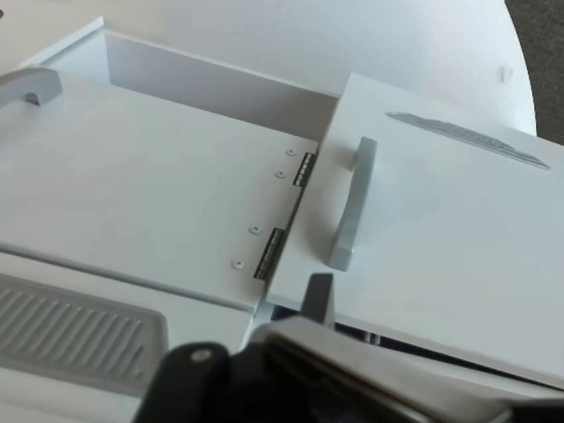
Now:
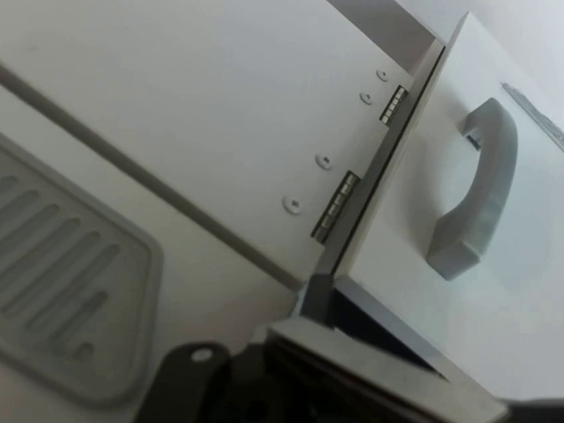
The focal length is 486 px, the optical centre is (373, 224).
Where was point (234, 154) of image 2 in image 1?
[194, 250]
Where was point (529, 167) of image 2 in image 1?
[418, 166]
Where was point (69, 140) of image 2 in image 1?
[101, 280]
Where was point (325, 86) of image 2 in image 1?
[247, 180]
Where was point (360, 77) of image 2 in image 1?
[271, 162]
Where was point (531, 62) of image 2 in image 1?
[422, 78]
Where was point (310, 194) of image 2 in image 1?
[248, 253]
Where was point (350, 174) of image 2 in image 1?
[276, 230]
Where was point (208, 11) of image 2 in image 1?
[158, 171]
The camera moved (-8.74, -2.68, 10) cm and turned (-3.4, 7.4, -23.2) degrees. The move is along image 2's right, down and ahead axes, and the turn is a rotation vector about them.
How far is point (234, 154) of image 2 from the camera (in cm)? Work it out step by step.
In image 1: (194, 250)
Lens distortion: small
With the camera's turn undone = (194, 250) rotated by (3.4, -7.4, 23.2) degrees = (130, 132)
Shift in x = 130 - 234 = -104 px
Pixels from centre = 130 - 373 = -243 px
Depth = (focal length * move right - pixels from centre * move ahead) / shift = (486 * (-8.74) - (-243) * 10) / (-104) = (-4247.64 - (-2430)) / (-104) = -1817.64 / (-104) = 17.5 cm
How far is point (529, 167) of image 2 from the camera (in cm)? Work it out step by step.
In image 1: (418, 166)
Lens distortion: small
With the camera's turn undone = (418, 166) rotated by (3.4, -7.4, 23.2) degrees = (382, 148)
Shift in x = 382 - 529 = -147 px
Pixels from centre = 382 - 373 = 9 px
Depth = (focal length * move right - pixels from centre * move ahead) / shift = (486 * (-8.74) - 9 * 10) / (-147) = (-4247.64 - 90) / (-147) = -4337.64 / (-147) = 29.5 cm
